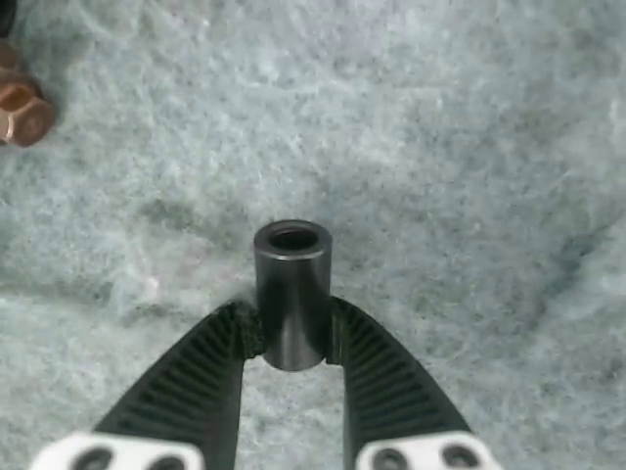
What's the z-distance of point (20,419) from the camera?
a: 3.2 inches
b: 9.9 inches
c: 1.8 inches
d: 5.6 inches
d
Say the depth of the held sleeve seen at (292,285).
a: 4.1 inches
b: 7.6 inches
a
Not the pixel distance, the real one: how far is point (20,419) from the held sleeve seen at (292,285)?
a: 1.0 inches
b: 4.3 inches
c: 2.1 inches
b
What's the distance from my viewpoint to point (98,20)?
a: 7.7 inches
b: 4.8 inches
b
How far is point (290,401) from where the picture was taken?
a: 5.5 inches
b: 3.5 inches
a
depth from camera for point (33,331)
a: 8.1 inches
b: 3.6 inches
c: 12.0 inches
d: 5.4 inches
d
